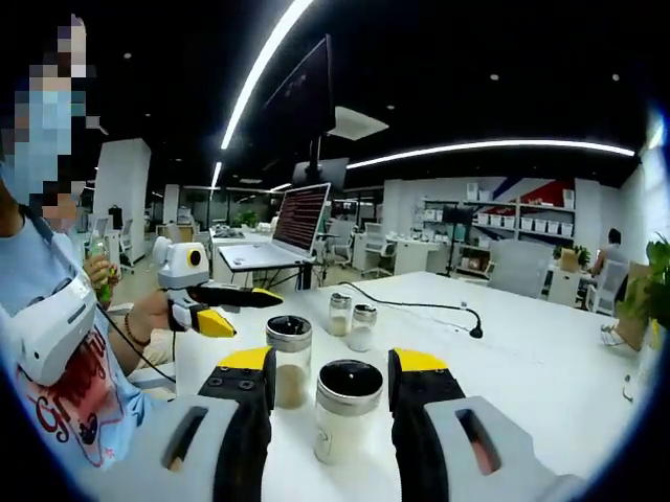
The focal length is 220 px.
Prompt: Less than 200 centimetres between the lens and the laptop at x=283, y=235? True or false?
Response: true

Prompt: Relative to the camera, is the bottle at x=343, y=410 farther off than the plug at x=476, y=332? True or false?
Response: false

Prompt: Which one is less deep in the scene, the spot at x=329, y=66 or the spot at x=269, y=302? Answer in a sentence.
Response: The nearer to the camera, of the spot at x=329, y=66 and the spot at x=269, y=302, is the spot at x=269, y=302.

Prompt: camera to the spot at x=316, y=219 distance pls
Measure in cm. Answer in a sentence.
Response: The picture puts the spot at x=316, y=219 at a depth of 69.7 centimetres.

Prompt: I want to know how far the spot at x=297, y=325 is from the camera. Measure in cm. Answer in a sentence.
Response: Seen from the camera, the spot at x=297, y=325 lies at a depth of 25.0 centimetres.

Prompt: Which one is farther, camera-wise: the spot at x=316, y=206 or the spot at x=416, y=313? Answer in a sentence.
Response: Ranking the spot at x=316, y=206 and the spot at x=416, y=313 by depth, the farther comes out as the spot at x=316, y=206.

Prompt: Depth estimate for the spot at x=231, y=161, please. Measure in cm. Answer in a sentence.
Response: In camera coordinates, the spot at x=231, y=161 has a depth of 490.8 centimetres.

